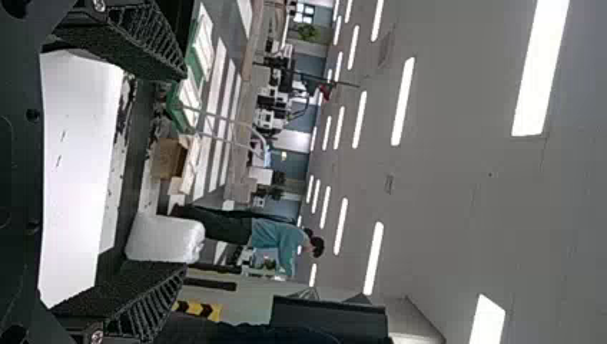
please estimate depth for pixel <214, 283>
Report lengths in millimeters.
About 2425 mm

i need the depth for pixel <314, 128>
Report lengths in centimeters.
About 1153.0 cm

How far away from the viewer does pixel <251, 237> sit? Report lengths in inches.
About 132.8 in

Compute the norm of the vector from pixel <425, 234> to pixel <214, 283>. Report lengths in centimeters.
About 217.6 cm

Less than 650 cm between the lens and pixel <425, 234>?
Yes

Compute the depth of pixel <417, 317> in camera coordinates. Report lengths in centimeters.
About 295.5 cm

